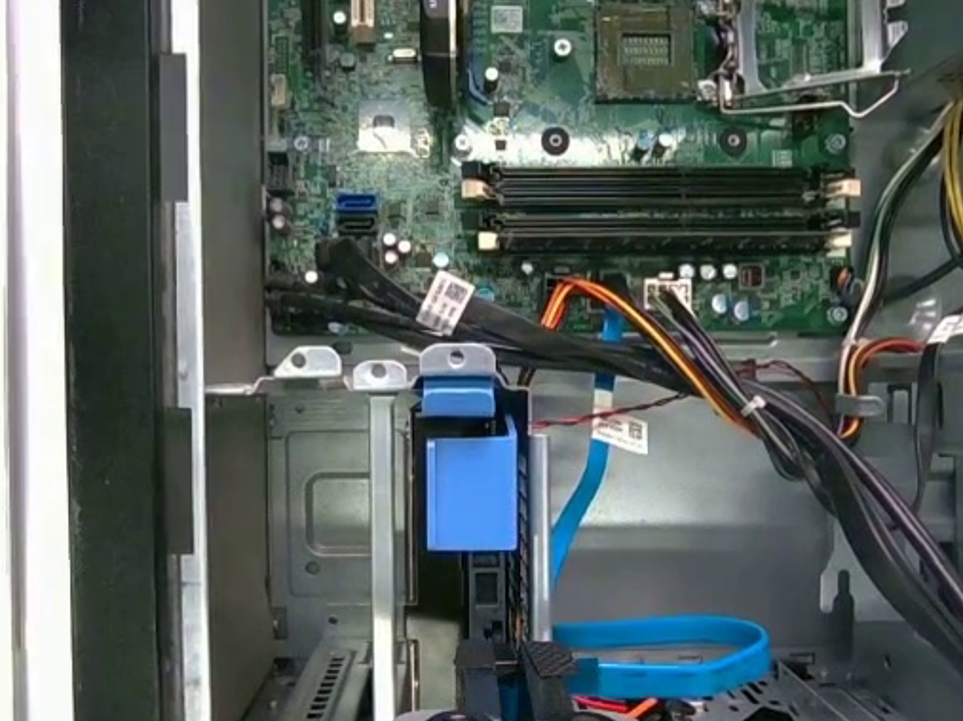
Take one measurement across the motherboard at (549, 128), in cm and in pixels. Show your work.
Actual size ≈ 24.6 cm
Endpoints: (266, 128), (848, 128)
Size in pixels = 848 − 266 = 582 px
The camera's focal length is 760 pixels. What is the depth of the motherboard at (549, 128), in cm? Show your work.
Distance from the camera = focal length × actual size ÷ size in pixels = 760 × 24.6 ÷ 582 = 32.1 cm
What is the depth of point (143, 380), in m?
0.158
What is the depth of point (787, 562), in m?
0.338
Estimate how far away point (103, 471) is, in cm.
15.8
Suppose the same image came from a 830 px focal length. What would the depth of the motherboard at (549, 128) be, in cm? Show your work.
Distance from the camera = focal length × actual size ÷ size in pixels = 830 × 24.6 ÷ 582 = 35.1 cm
